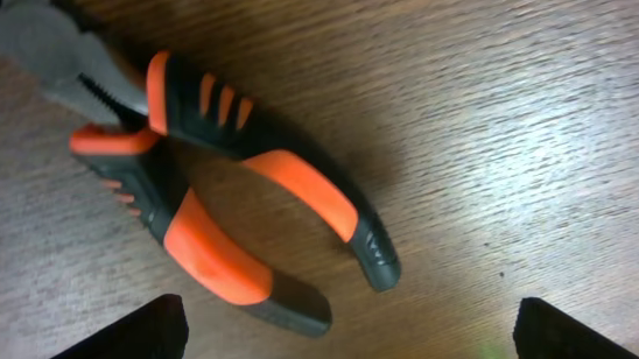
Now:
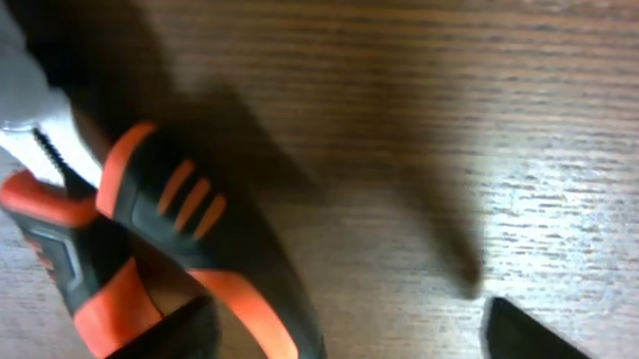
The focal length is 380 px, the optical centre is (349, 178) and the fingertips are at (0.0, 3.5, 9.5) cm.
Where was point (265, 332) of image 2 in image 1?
[323, 200]
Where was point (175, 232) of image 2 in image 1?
[221, 129]
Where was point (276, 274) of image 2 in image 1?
[315, 150]
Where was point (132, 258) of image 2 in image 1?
[189, 189]
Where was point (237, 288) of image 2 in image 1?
[286, 164]
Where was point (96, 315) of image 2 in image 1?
[181, 236]
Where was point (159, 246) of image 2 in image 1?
[212, 146]
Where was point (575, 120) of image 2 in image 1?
out of view
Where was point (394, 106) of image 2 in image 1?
out of view
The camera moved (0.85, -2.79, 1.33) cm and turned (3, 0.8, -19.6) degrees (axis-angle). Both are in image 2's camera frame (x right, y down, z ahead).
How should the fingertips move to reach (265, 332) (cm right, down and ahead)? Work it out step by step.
Match in image 1: (323, 200)
Lens distortion: small
Without the rotation = (323, 200) rotated by (-3, -0.8, 19.6) degrees = (308, 209)
Parallax in y = 209 − 332 = -123 px
Pixels from centre = 209 − 178 = 31 px
Depth = (focal length × move down − pixels from centre × move ahead) ÷ parallax = (380 × (-2.79) − 31 × 1.33) ÷ (-123) = (-1060.2 − 41.23) ÷ (-123) = -1101.43 ÷ (-123) = 9.0 cm
Right of the camera = (x − centre x) × depth ÷ focal length = (265 − 349) × 9.0 ÷ 380 = -2.0 cm
Down from the camera = (y − centre y) × depth ÷ focal length = (332 − 178) × 9.0 ÷ 380 = 3.6 cm
From the fingertips = (right, down, depth) − fingertips = (-2.0, 3.6, 9.0) − (0.0, 3.5, 9.5) = (-2.0, 0.1, -0.5) cm
If I closed now, would that point be between the fingertips? yes
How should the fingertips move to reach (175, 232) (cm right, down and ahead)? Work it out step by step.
Match in image 1: (221, 129)
Lens distortion: small
Without the rotation = (221, 129) rotated by (-3, -0.8, 19.6) degrees = (237, 108)
Parallax in y = 108 − 232 = -124 px
Pixels from centre = 108 − 178 = -70 px
Depth = (focal length × move down − pixels from centre × move ahead) ÷ parallax = (380 × (-2.79) − (-70) × 1.33) ÷ (-124) = (-1060.2 − (-93.1)) ÷ (-124) = -967.1 ÷ (-124) = 7.8 cm
Right of the camera = (x − centre x) × depth ÷ focal length = (175 − 349) × 7.8 ÷ 380 = -3.6 cm
Down from the camera = (y − centre y) × depth ÷ focal length = (232 − 178) × 7.8 ÷ 380 = 1.1 cm
From the fingertips = (right, down, depth) − fingertips = (-3.6, 1.1, 7.8) − (0.0, 3.5, 9.5) = (-3.6, -2.4, -1.7) cm
If I closed now, would that point be between the fingertips? no
